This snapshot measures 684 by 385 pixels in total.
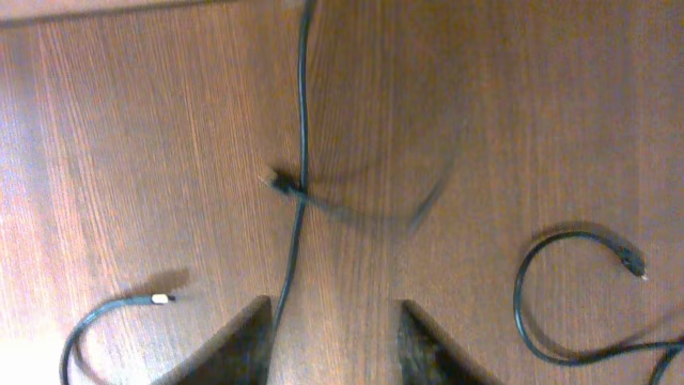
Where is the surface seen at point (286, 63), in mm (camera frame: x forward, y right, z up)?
(284, -46, 106)

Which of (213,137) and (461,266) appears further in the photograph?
(461,266)

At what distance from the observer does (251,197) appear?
292 mm

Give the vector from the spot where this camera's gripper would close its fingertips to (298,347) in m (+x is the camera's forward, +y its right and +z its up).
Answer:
(0.211, -0.039, -0.102)

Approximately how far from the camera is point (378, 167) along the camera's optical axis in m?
0.296

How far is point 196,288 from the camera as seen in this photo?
29.6 centimetres

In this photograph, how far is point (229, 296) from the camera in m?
0.299

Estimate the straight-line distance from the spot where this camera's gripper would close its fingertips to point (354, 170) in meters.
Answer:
0.207

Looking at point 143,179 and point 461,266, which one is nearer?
point 143,179

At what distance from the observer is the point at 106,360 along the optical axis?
298 millimetres

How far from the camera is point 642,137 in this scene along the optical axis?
30.7cm

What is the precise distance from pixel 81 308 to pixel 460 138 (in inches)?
13.94

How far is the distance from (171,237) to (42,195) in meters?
0.109

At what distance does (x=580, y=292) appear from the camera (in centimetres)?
31.7

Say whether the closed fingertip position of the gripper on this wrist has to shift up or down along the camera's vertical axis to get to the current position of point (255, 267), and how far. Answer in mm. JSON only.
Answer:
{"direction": "down", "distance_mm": 30}

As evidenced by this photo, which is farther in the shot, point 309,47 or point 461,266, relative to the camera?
point 461,266

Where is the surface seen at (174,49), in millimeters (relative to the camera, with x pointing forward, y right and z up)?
(277, -136, 116)

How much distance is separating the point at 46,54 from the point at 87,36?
3.5 cm

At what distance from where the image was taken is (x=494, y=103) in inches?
11.67

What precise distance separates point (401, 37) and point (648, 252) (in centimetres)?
29.9

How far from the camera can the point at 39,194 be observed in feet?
0.924

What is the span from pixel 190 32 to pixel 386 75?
0.162 m

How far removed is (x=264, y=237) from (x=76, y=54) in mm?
209

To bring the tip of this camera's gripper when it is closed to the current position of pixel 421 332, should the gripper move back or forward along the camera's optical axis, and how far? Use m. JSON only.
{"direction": "back", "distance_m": 0.022}

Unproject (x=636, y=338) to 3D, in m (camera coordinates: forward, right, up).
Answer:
(0.325, 0.277, -0.137)
